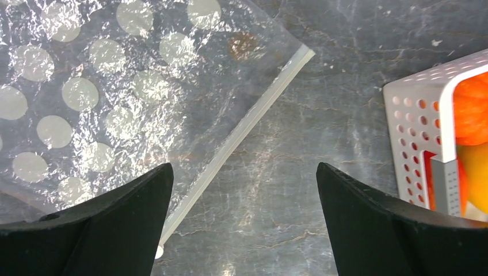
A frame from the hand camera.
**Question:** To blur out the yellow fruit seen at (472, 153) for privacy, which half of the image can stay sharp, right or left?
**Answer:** Left.

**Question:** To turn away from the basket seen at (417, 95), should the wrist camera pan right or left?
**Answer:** Left.

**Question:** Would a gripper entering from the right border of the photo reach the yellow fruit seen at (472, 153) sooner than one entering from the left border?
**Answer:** Yes.

